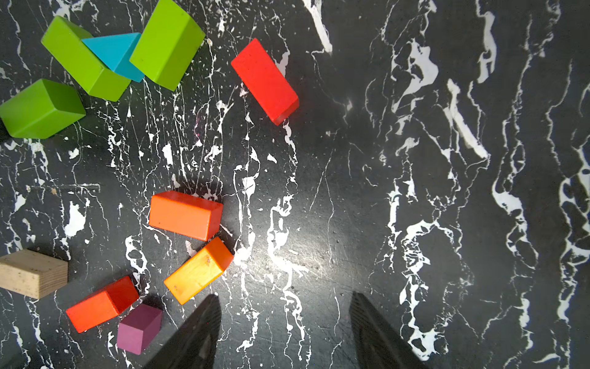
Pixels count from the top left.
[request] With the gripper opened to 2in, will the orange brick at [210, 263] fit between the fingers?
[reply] yes
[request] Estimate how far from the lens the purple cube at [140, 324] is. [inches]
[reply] 9in
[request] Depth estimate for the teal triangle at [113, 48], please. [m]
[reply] 0.18m
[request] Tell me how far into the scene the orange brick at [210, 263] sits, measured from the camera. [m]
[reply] 0.20m
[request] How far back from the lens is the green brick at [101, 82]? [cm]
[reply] 19cm
